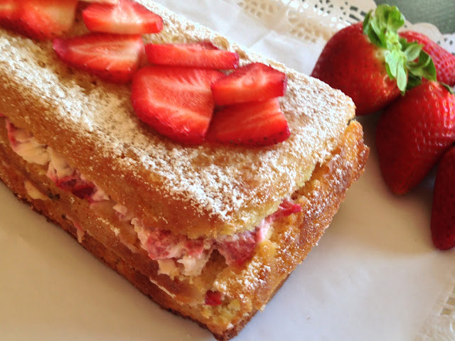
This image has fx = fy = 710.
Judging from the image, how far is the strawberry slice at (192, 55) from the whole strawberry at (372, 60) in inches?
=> 3.4 inches
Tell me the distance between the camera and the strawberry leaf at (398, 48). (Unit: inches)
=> 11.8 inches
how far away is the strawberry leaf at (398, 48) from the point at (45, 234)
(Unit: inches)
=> 6.4 inches
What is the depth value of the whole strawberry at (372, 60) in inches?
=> 11.6 inches
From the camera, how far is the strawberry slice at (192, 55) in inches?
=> 9.8 inches
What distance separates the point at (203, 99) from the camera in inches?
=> 9.3 inches
